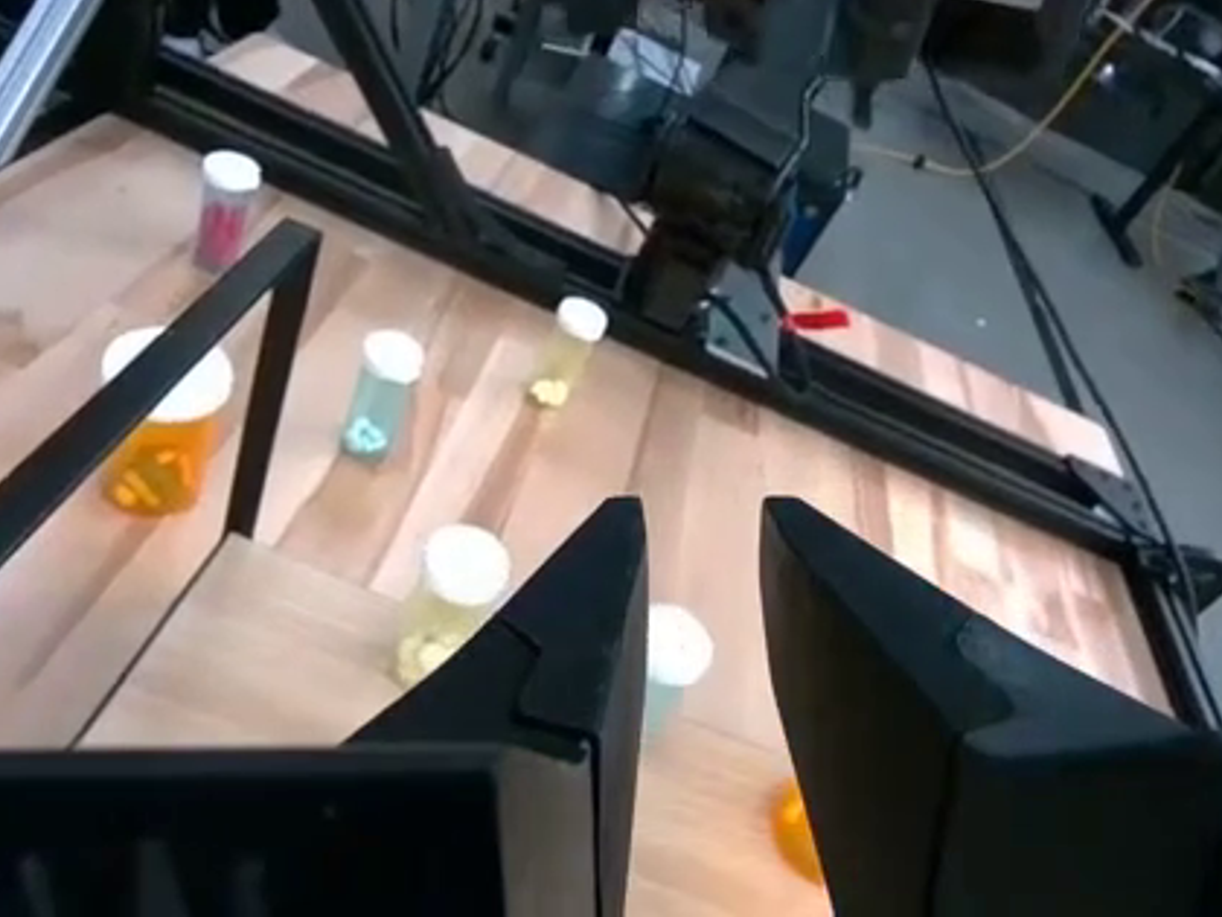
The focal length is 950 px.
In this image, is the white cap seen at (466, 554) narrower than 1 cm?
no
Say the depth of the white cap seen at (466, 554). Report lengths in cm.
29.4
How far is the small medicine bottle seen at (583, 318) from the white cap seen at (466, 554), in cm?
22.8
